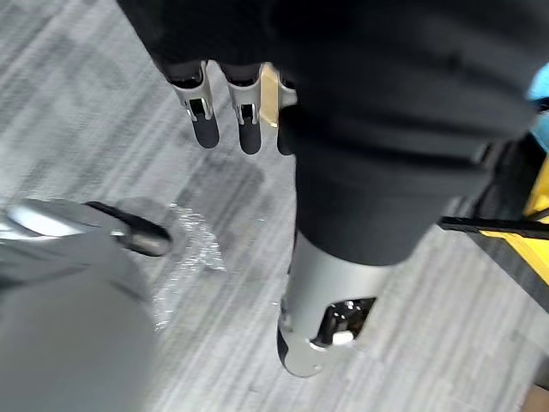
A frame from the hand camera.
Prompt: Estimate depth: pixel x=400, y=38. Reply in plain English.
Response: Judging by eye, pixel x=400, y=38 is 1.7 inches from the camera.

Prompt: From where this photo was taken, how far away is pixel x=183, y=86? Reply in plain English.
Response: The z-distance from the camera to pixel x=183, y=86 is 5.0 inches.

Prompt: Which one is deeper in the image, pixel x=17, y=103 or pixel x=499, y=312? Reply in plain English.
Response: Out of pixel x=499, y=312 and pixel x=17, y=103, the one further from the camera is pixel x=499, y=312.

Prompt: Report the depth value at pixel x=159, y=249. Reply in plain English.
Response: The distance from the camera to pixel x=159, y=249 is 22.0 inches.

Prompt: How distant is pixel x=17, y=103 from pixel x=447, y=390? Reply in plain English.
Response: The actual distance between pixel x=447, y=390 and pixel x=17, y=103 is close to 51.9 inches.

